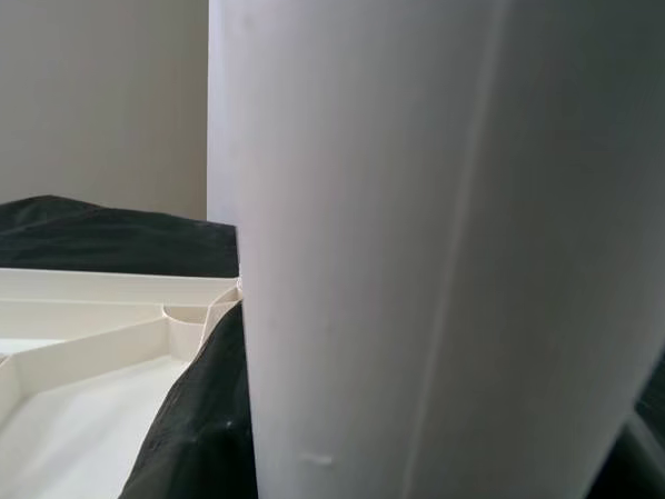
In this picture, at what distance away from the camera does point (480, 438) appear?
0.054 meters

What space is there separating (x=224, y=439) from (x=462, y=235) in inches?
1.60

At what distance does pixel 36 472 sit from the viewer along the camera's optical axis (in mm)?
257

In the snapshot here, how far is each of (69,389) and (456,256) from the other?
1.183 feet

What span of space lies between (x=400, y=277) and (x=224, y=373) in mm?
33

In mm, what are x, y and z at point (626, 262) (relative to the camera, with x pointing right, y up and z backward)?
(30, -1, -45)

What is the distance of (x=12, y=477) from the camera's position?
25.4 centimetres

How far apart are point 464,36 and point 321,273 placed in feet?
0.087

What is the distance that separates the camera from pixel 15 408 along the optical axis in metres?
0.303

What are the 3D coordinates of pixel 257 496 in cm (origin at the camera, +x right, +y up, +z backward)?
(-1.1, -3.5, -6.4)

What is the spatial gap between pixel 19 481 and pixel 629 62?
1.080 ft

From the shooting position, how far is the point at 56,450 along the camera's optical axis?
0.895 feet

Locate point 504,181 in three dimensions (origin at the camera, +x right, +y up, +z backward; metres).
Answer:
(0.016, 0.006, -0.041)

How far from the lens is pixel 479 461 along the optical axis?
0.056m

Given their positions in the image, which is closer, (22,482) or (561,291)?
(561,291)

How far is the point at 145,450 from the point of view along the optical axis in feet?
0.199

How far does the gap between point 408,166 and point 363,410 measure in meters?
0.030

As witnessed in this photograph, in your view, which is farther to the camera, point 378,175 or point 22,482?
point 22,482

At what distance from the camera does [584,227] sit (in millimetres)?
43

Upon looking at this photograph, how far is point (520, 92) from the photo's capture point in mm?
38

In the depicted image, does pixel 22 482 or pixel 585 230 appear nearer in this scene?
pixel 585 230
